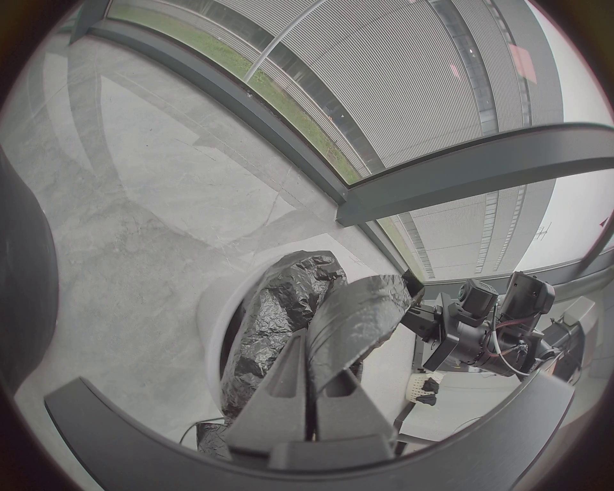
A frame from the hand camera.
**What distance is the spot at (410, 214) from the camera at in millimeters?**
827 mm

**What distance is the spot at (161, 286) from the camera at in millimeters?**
248 mm

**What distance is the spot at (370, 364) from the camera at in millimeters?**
788 mm

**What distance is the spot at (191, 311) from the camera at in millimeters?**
280 mm

